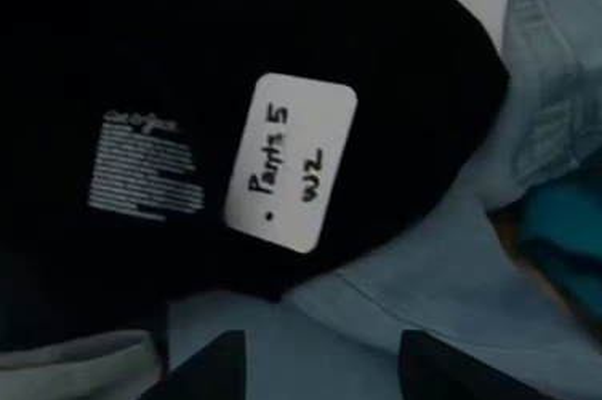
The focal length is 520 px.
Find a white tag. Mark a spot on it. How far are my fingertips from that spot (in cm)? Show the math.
Where the fingertips would meet: at (322, 351), depth ≈ 10.9 cm
White tag: at (290, 159), depth ≈ 15.9 cm
Forward = object depth − fingertip depth = 15.9 − 10.9 = 5.0 cm
Right of the fingertips ≈ -0.5 cm
Down from the fingertips ≈ -5.0 cm
Straight-line distance = √(forward² + right² + down²) = √(5.0² + (-0.5)² + (-5.0)²) = 7.1 cm
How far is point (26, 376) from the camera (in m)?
0.206
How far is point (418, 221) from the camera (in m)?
0.177
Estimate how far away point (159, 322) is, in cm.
21.0
